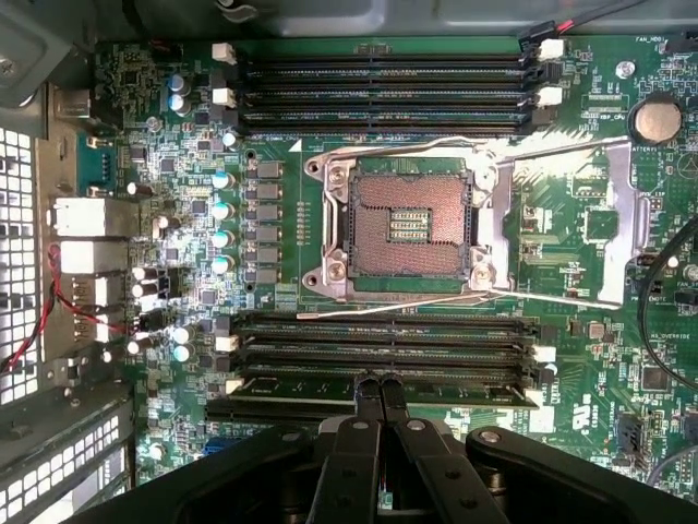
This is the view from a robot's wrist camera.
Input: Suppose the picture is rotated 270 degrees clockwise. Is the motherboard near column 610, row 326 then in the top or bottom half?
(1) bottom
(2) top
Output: 2
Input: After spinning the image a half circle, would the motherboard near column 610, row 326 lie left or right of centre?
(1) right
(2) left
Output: 2
